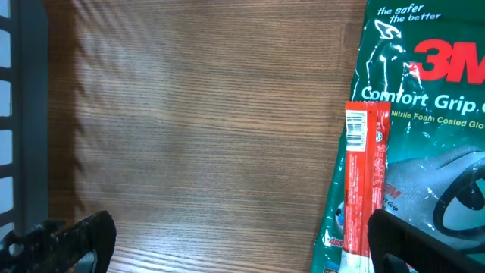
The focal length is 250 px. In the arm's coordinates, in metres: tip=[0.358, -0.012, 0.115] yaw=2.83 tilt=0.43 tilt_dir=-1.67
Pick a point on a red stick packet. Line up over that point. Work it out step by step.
Red stick packet: pixel (367, 124)
Spot straight below the gripper: (255, 170)
Gap right in the image ≈ 0.087 m
Gap up in the image ≈ 0.042 m
Image right, in the arm's axes = (cos(yaw), sin(yaw)) = (cos(2.83), sin(2.83)) = (-0.952, 0.307)
Image up, in the arm's axes = (-sin(yaw), cos(yaw)) = (-0.307, -0.952)
Move = gap right · image right + gap up · image up = 0.087 · (-0.952, 0.307) + 0.042 · (-0.307, -0.952) = (-0.096, -0.013) m
Goal = tip + move = (0.358, -0.012) + (-0.096, -0.013) = (0.262, -0.025) m
Distance to move = √((-0.096)² + (-0.013)²) = 0.097 m
Lined up before the move (within 0.02 m)? 0.097 ≥ 0.02, so no
